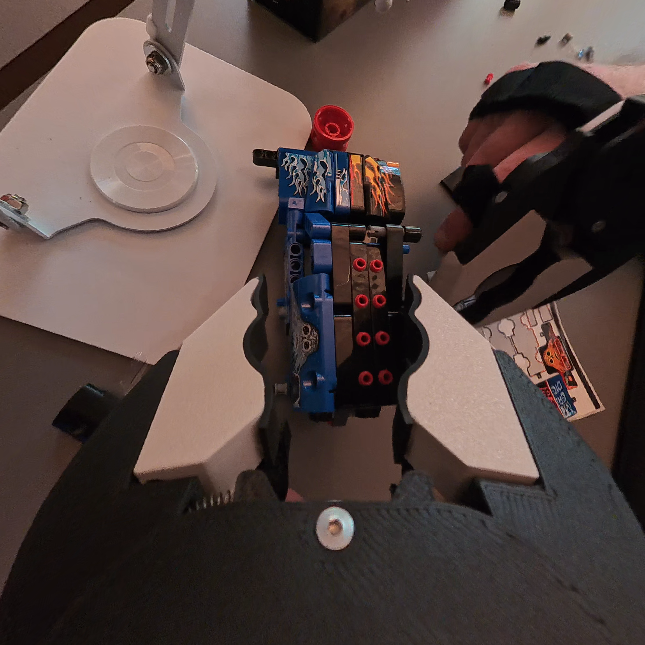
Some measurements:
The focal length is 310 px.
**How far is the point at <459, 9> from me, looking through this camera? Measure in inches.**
12.1 in.

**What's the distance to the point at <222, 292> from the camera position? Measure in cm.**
20.7 cm.

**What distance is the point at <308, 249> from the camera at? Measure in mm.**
159 mm.

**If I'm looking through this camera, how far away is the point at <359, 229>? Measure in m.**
0.135 m.

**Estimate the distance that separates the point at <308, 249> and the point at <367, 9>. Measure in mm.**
291 mm.

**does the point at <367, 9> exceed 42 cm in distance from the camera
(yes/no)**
No.

